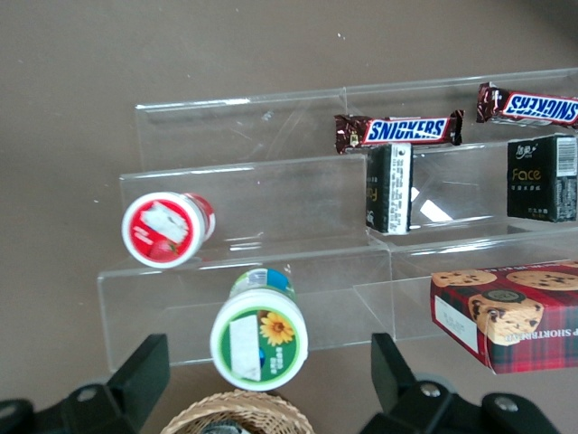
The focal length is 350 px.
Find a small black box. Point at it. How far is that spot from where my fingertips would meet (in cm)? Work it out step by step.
Where the fingertips would meet: pixel (271, 337), depth ≈ 15.5 cm
Small black box: pixel (543, 178), depth ≈ 29.7 cm
Forward = object depth - fingertip depth = 29.7 - 15.5 = 14.2 cm
Right of the fingertips ≈ 22.5 cm
Down from the fingertips ≈ -8.7 cm
Total distance = √(forward² + right² + down²) = √(14.2² + 22.5² + (-8.7)²) = 28.0 cm
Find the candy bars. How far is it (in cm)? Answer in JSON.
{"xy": [397, 131], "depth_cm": 37.6}
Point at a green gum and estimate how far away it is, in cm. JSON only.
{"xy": [258, 336], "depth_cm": 19.2}
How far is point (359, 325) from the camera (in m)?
0.286
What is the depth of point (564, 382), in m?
0.459
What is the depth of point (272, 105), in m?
0.412
